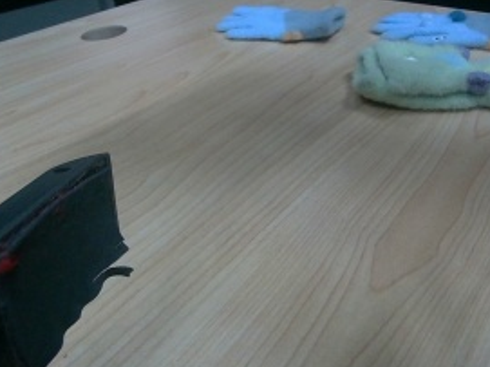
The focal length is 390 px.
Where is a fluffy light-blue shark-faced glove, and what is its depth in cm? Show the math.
Position in the image: (264, 22)
Endpoints: (219, 22), (342, 25)
Size in the image = sqrt((342 - 219)**2 + (25 - 22)**2) = 123 px
Physical size ~ 13.0 cm
Distance from the camera = focal length * physical size / size in the image = 390 * 13.0 / 123 = 41.2 cm
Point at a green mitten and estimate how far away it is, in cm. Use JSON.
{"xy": [411, 75], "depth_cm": 24.6}
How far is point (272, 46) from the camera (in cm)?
36.6
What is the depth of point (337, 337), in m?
0.14
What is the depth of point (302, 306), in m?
0.14
